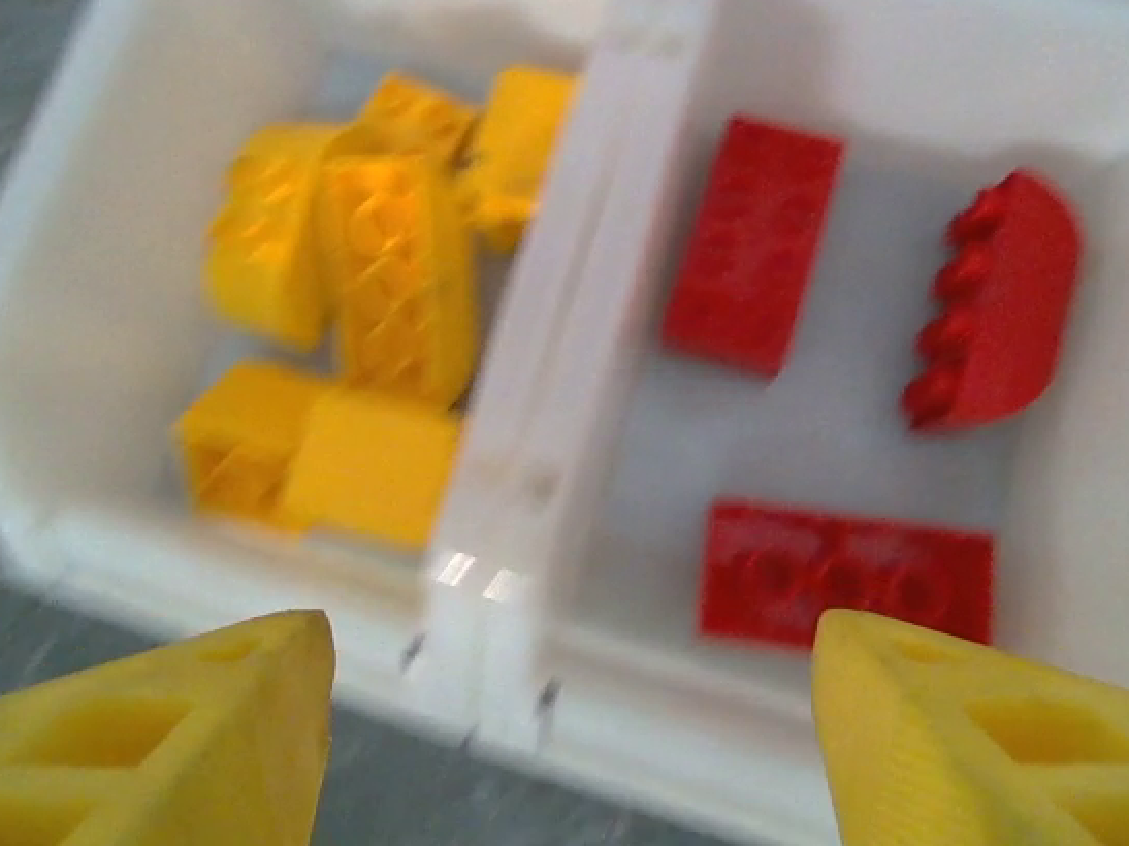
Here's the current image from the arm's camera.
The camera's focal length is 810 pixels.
If a printer prints this photo starting from its top edge, which of the yellow brick at [372, 467] or the red lego at [750, 258] gets printed first?
the red lego
Reading the photo row by row from the top, which of the yellow brick at [372, 467] or the red lego at [750, 258] would you reach first?
the red lego
Pulling the yellow brick at [372, 467] to centre it in the picture: is the trailing edge its left or right side?
left
Suppose the red lego at [750, 258] slid a tiny bit right within the picture. Would its on-screen distance from the yellow brick at [372, 467] grow?
yes
